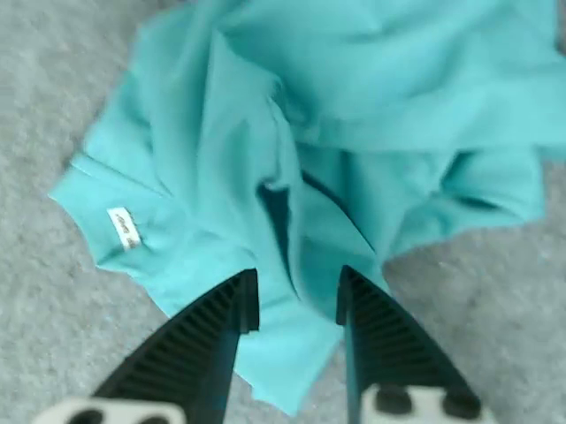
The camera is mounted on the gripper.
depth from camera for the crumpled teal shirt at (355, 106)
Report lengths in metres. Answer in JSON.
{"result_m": 0.17}
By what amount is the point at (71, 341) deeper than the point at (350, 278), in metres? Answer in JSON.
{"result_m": 0.12}
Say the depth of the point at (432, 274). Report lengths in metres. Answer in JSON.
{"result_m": 0.21}
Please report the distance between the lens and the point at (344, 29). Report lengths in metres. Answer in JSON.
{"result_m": 0.17}
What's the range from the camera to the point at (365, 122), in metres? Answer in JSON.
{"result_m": 0.17}
